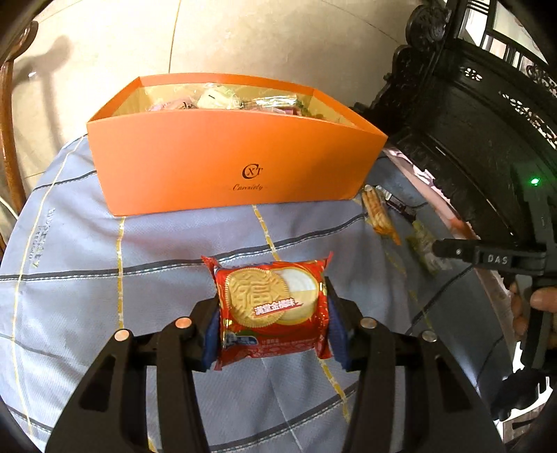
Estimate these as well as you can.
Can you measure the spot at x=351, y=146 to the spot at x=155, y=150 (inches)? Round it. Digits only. 8
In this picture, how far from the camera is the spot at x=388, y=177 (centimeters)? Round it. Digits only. 41
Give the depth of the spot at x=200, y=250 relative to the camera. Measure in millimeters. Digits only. 195
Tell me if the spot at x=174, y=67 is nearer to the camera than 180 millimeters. No
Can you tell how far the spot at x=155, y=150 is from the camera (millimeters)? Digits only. 154
